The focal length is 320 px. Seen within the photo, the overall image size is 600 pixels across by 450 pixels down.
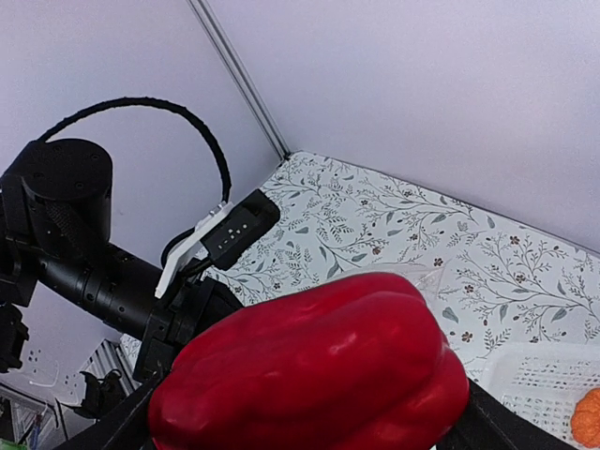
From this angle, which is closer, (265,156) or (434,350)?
(434,350)

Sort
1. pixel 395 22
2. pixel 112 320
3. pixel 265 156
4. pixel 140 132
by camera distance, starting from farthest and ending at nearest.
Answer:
pixel 265 156 → pixel 140 132 → pixel 395 22 → pixel 112 320

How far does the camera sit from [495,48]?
31.3cm

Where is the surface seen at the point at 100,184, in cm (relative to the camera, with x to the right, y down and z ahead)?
(-11.1, -2.2, 15.3)

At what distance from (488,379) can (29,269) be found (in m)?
0.44

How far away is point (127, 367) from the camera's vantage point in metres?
0.63

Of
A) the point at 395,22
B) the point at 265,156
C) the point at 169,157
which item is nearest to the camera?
the point at 395,22

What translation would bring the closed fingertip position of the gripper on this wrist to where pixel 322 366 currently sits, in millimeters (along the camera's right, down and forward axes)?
(3, -23, -33)

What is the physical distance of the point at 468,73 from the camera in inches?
14.67

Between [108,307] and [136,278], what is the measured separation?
2.9 centimetres

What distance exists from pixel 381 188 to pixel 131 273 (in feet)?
1.83

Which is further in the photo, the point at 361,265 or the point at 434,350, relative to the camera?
the point at 361,265

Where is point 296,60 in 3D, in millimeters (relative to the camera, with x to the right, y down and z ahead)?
(-9, -329, 591)

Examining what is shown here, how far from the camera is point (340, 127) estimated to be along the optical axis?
677 millimetres

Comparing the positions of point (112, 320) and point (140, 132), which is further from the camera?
point (140, 132)

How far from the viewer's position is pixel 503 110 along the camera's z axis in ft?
1.23

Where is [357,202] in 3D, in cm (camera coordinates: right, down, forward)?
(11.9, -4.5, 67.0)

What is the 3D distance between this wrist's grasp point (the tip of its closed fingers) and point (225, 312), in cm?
12.7

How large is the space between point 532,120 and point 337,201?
436mm

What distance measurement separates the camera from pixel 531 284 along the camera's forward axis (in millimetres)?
411

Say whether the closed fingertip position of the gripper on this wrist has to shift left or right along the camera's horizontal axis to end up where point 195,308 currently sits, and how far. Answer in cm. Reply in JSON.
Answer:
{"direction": "left", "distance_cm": 6.8}

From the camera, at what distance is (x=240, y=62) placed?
715 mm

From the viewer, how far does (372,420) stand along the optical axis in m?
0.06

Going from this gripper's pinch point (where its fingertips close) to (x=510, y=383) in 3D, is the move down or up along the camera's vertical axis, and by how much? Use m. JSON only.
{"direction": "down", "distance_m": 0.170}

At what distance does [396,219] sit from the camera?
0.60m

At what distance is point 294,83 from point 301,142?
200 mm

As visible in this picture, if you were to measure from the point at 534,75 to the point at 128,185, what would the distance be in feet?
2.54
